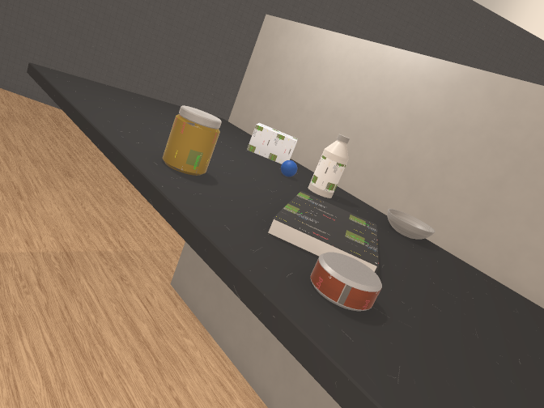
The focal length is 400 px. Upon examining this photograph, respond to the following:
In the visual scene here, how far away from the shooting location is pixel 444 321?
1.731 ft

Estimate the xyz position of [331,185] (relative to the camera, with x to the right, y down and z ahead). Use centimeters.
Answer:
(14.5, -4.4, 95.9)

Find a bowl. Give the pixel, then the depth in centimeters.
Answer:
(408, 228), 87.1 centimeters

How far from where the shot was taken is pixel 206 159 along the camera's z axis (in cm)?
72.1

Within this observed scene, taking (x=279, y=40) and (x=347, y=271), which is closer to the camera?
(x=347, y=271)

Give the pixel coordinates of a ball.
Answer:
(289, 168)

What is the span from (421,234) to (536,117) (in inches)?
14.19

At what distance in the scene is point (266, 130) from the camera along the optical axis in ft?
3.716

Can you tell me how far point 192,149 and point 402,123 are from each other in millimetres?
634

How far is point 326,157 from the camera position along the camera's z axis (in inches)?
37.26

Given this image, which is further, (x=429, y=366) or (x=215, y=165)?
(x=215, y=165)

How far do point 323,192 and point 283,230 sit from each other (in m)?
0.398

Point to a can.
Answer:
(346, 282)

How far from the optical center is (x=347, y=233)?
2.146 ft

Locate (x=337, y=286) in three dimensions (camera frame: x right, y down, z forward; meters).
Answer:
(0.075, 0.094, 0.450)

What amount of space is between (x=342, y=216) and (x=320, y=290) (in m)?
0.302

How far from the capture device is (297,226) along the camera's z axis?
590 millimetres

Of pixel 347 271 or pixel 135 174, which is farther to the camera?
pixel 135 174

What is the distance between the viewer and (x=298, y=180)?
3.366ft

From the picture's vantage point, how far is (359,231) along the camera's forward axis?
0.690m

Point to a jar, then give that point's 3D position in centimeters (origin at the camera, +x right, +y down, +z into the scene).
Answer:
(192,141), at (-13.6, -10.7, 69.2)
